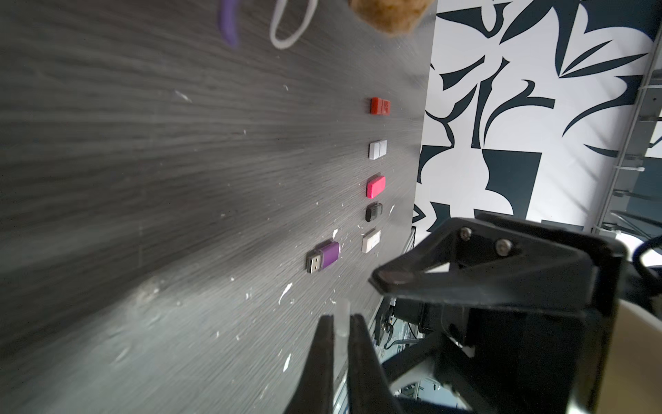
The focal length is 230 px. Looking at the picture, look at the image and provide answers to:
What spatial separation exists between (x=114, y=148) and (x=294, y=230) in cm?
10.7

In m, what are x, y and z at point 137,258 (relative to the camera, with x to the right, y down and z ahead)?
(-0.070, 0.019, 0.080)

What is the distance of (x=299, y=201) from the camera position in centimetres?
16.3

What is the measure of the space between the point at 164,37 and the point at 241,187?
6.0cm

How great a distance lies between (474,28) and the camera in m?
0.612

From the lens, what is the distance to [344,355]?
0.918 ft

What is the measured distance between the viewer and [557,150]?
0.584 metres

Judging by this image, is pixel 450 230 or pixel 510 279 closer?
pixel 510 279

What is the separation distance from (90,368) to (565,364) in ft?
0.578

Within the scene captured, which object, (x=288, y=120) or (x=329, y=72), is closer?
(x=288, y=120)

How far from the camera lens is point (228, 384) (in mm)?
127

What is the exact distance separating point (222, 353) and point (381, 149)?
256mm

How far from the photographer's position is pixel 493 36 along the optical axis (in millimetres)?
598

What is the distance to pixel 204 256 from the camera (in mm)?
103

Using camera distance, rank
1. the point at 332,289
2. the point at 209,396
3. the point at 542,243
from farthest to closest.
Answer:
the point at 332,289 → the point at 209,396 → the point at 542,243

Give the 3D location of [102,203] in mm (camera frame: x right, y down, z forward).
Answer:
(-71, 1, 70)

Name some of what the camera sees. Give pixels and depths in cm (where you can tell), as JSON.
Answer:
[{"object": "purple usb drive", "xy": [324, 256], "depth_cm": 19.5}, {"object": "small clear usb drive cover", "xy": [343, 309]}]

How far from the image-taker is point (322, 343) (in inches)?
2.96
